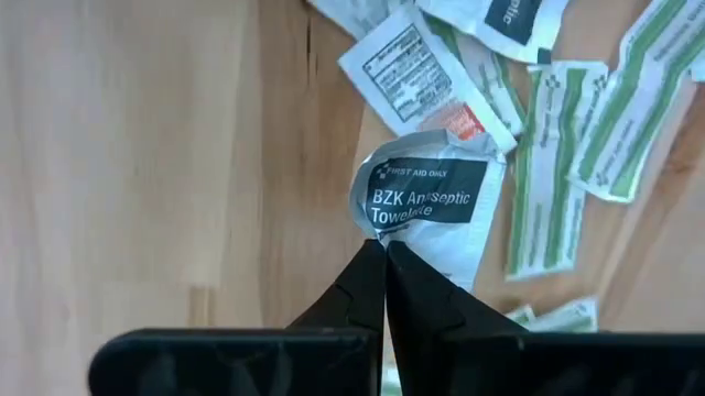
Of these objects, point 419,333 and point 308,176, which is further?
point 308,176

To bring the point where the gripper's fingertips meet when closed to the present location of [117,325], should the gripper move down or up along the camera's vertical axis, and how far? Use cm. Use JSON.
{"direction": "down", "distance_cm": 2.9}

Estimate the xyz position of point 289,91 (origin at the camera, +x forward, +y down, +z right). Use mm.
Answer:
(121, -38, -22)

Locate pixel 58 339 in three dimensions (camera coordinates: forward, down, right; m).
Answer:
(0.136, 0.053, -0.114)

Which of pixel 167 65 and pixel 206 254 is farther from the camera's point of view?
pixel 206 254

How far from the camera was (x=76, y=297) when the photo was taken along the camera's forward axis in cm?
13.3

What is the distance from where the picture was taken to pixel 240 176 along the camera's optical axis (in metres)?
0.13

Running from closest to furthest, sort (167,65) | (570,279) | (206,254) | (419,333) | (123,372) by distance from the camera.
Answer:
1. (123,372)
2. (419,333)
3. (167,65)
4. (206,254)
5. (570,279)

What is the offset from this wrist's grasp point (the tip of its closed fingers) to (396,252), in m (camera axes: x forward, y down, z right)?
(-0.013, -0.006, 0.001)

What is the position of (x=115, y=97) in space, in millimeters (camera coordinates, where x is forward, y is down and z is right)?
(115, -34, -78)

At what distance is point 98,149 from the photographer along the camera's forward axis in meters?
0.12

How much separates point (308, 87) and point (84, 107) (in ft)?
0.24

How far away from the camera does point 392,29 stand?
11.7 centimetres

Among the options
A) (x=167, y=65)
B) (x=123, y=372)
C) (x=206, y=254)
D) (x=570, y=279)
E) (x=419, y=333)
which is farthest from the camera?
(x=570, y=279)

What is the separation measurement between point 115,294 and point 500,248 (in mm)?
154

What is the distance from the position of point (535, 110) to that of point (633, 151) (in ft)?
0.16

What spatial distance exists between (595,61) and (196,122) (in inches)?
5.70

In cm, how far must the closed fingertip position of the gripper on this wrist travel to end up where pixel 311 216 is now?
4.0

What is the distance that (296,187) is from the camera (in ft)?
0.43

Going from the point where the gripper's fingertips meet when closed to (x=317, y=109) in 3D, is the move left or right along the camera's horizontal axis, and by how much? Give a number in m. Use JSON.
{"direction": "left", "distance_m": 0.023}

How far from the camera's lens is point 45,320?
134 millimetres

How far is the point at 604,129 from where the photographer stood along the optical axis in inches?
5.48

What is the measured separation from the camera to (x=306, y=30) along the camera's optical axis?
11.6 centimetres

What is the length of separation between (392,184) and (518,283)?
3.25 inches

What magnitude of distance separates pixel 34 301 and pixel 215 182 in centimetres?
8.2

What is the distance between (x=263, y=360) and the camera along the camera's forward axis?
0.112 feet

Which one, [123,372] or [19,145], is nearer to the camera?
[123,372]
